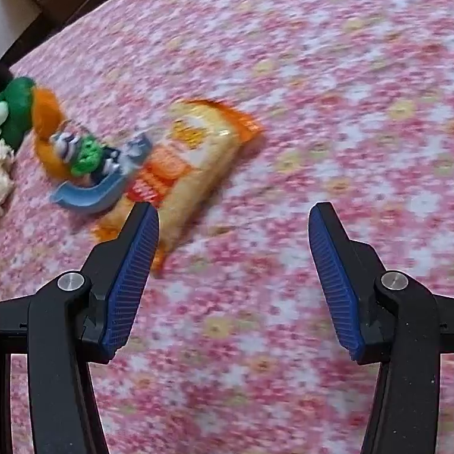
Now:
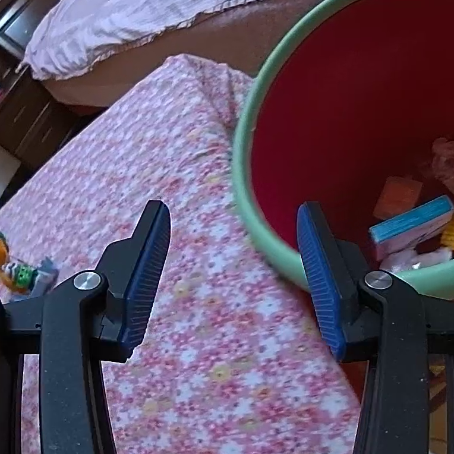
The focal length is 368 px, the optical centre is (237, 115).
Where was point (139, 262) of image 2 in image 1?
on the gripper
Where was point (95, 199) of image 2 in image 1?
[237, 46]
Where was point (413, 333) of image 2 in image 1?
on the gripper
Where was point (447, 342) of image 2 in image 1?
on the gripper
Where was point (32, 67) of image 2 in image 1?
out of view
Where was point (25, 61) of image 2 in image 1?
out of view
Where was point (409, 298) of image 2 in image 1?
on the gripper
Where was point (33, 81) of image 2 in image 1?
out of view
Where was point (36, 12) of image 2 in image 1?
out of view
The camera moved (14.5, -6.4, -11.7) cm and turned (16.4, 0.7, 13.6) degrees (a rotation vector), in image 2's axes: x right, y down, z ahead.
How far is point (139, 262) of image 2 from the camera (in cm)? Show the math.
In image 1: it moves with the camera, so can't triangulate
Estimated depth ≈ 8.6 cm
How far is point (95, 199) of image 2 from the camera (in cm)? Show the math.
In image 1: (237, 46)
Lens distortion: too large to triangulate
Estimated depth ≈ 36.4 cm
